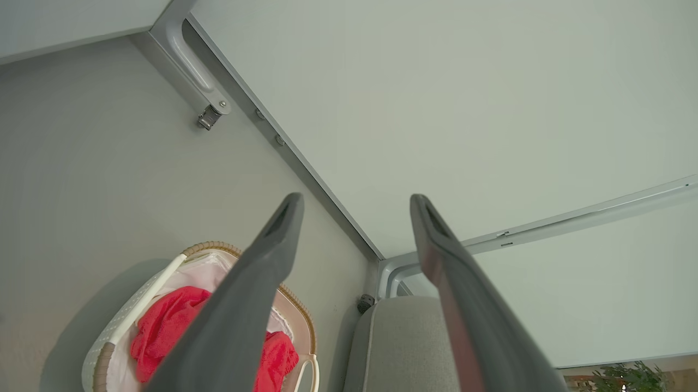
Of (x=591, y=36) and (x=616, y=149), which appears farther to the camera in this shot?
(x=616, y=149)

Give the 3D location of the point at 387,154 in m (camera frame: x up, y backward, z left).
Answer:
(0.087, -0.717, -0.102)

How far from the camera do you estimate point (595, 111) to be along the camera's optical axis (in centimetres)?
54.6

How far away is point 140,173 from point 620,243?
4.010ft

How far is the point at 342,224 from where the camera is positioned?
0.97 meters

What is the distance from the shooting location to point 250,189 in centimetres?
66.6

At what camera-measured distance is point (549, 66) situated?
51.5 centimetres

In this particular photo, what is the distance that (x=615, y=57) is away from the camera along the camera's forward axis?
0.48 meters

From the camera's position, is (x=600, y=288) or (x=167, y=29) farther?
(x=600, y=288)

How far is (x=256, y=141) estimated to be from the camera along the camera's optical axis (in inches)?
29.17

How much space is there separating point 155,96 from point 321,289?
61.9 cm

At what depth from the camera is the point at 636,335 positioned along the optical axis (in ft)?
3.29

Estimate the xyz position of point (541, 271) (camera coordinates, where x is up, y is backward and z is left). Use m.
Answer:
(-0.288, -0.880, -0.648)

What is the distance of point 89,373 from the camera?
0.25 meters

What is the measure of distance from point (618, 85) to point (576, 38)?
141 mm

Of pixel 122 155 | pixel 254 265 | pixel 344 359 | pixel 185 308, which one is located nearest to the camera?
pixel 254 265

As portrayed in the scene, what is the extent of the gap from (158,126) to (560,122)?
0.86 m
